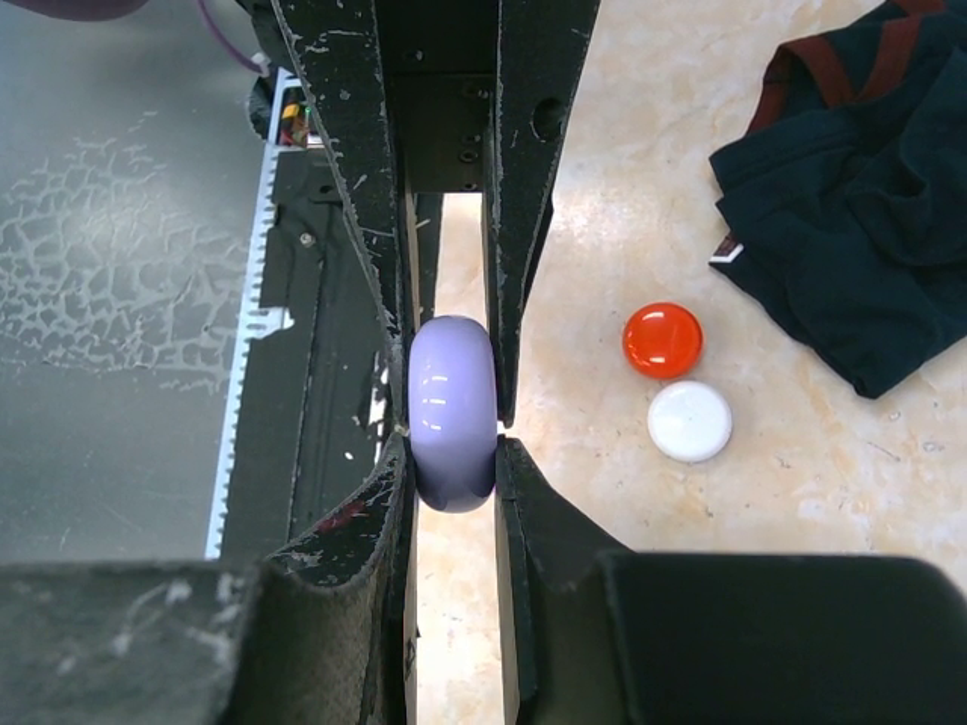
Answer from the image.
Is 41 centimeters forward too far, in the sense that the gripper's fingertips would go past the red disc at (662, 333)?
Yes.
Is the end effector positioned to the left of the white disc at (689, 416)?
Yes.
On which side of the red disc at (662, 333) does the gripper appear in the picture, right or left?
Left.
